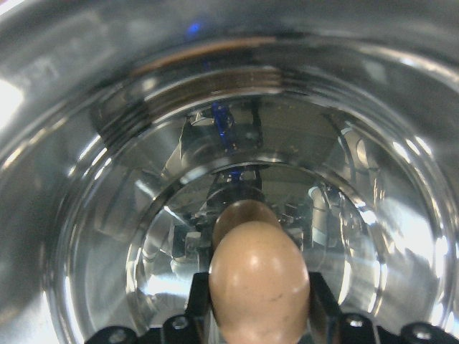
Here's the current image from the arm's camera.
the egg distance (gripper tips)	3.8cm.
